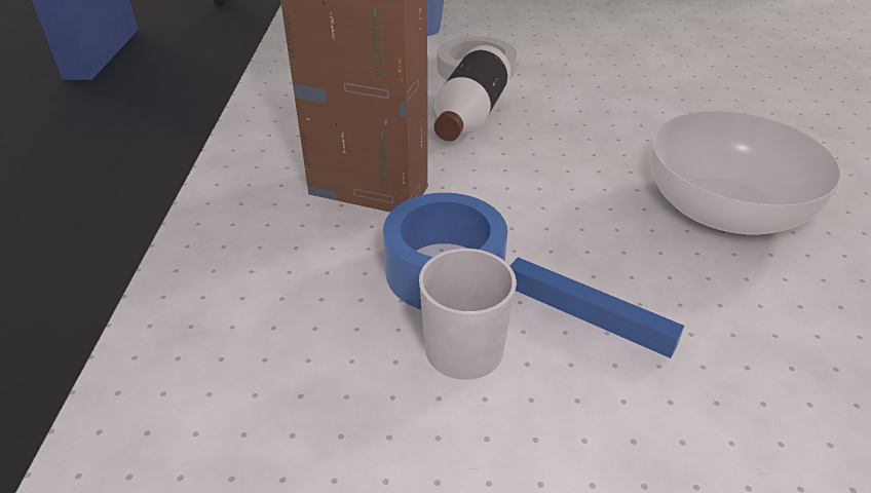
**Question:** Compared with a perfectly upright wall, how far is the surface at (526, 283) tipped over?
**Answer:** 0°

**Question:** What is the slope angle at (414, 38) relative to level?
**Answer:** 90°

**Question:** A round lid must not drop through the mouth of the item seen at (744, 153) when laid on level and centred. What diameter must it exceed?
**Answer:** 16cm

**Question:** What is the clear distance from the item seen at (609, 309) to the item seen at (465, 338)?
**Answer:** 5cm

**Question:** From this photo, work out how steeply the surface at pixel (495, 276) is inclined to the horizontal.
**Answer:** 87°

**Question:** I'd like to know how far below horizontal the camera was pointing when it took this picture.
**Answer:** 40°

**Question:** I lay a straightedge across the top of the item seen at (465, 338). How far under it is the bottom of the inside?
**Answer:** 7cm

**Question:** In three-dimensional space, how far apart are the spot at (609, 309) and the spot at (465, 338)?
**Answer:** 13cm

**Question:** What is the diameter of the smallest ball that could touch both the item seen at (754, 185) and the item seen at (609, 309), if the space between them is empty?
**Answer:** 12cm

